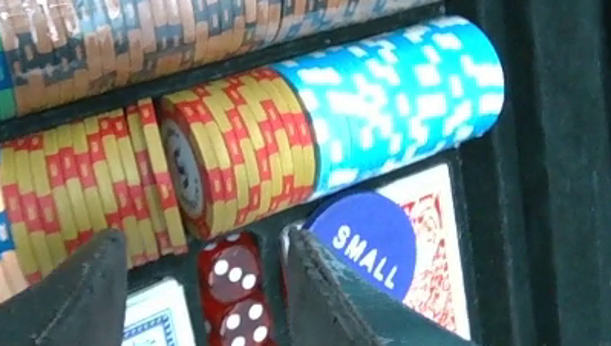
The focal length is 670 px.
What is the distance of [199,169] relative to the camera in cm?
16.1

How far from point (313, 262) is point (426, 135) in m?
0.085

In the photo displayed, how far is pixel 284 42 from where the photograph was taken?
181 mm

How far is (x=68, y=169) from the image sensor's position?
5.72 inches

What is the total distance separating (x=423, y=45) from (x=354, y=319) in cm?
12.0

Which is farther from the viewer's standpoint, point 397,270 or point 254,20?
point 397,270

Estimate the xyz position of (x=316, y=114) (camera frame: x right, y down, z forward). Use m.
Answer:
(0.002, -0.015, 0.172)

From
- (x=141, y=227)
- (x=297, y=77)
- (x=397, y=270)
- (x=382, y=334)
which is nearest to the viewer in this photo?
(x=382, y=334)

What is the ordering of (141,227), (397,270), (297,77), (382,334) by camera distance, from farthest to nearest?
(397,270) > (297,77) > (141,227) > (382,334)

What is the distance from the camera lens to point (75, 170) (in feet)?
0.478

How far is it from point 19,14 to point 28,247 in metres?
0.050

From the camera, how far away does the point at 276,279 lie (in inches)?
7.99

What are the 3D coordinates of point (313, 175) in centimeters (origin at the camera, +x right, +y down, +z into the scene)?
(0.1, 0.0, 17.6)

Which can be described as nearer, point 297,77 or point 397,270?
point 297,77

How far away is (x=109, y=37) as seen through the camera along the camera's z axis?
14.0 centimetres

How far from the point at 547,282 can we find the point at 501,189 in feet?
0.117

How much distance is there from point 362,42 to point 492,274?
9.8cm

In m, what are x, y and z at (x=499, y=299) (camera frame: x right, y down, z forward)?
(0.066, 0.043, 0.242)

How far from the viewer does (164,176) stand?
153 mm

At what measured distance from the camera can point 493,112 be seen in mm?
206

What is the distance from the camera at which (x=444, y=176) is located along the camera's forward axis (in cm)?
23.0

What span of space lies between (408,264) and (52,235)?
12.1 cm

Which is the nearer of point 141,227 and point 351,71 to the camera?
point 141,227
